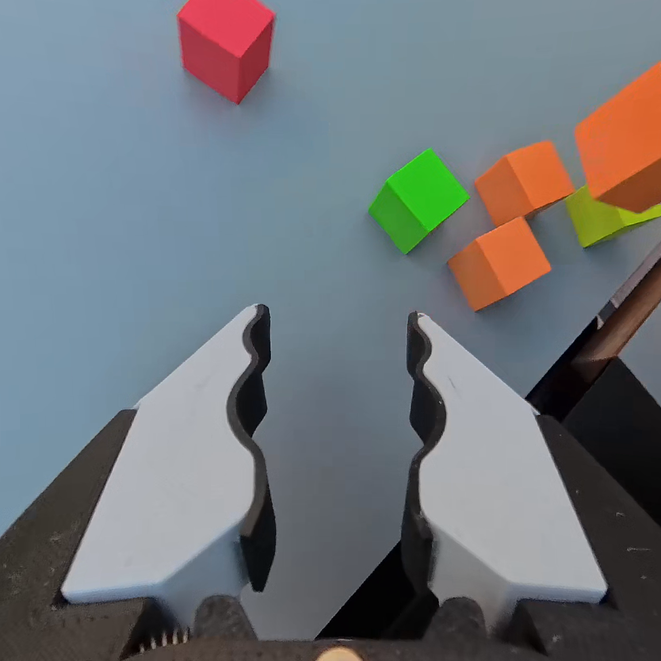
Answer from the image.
Query: 16 cm: is the spot at <42, 531> farther than that from the camera? Return a boolean.
Result: False
Query: need distance the spot at <31, 186> to the spot at <359, 536>
Report lengths in cm. Digits only.
Result: 17.3
Query: Tell me the distance between the camera and the spot at <189, 185>. Report lengths in cm. Digits only.
Result: 18.6
